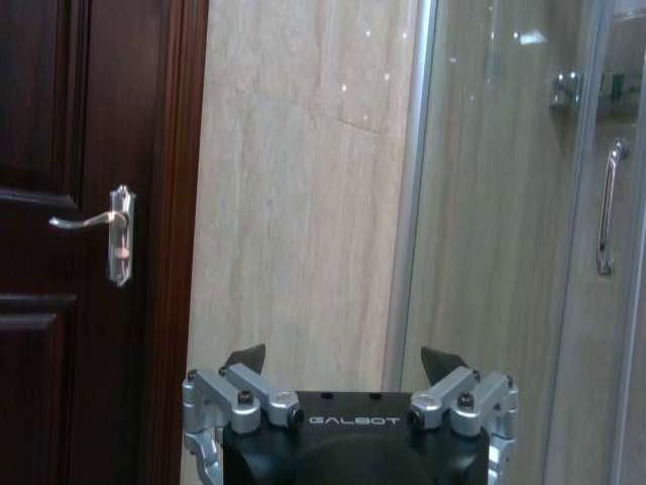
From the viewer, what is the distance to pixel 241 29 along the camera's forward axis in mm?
624

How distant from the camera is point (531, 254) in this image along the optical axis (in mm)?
592

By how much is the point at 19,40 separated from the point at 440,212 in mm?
828

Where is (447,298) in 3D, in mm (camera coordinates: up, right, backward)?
(-94, 262, -731)

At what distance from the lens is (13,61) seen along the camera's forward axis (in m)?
0.540

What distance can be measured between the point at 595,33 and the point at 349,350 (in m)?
0.647

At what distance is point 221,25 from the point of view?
606 millimetres

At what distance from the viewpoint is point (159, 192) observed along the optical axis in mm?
575

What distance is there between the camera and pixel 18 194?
549 millimetres

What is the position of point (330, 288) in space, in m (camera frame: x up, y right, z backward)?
(-0.080, 0.001, -0.760)

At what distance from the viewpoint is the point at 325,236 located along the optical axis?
744 mm

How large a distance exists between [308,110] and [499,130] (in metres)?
0.391

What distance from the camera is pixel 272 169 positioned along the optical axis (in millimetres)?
671

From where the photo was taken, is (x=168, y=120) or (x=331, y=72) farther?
(x=331, y=72)

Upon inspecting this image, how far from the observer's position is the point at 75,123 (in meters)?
0.579

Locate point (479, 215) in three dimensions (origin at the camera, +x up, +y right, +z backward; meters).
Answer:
(0.041, 0.311, -0.682)

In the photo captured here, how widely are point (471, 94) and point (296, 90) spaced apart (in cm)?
38.3

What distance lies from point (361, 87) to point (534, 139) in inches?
14.48

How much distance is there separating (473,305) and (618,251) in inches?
9.57

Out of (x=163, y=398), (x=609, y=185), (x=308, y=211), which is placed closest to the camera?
(x=609, y=185)

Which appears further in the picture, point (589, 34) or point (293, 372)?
point (293, 372)

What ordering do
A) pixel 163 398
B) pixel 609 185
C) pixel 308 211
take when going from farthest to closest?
pixel 308 211
pixel 163 398
pixel 609 185

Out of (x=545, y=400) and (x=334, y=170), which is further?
(x=334, y=170)
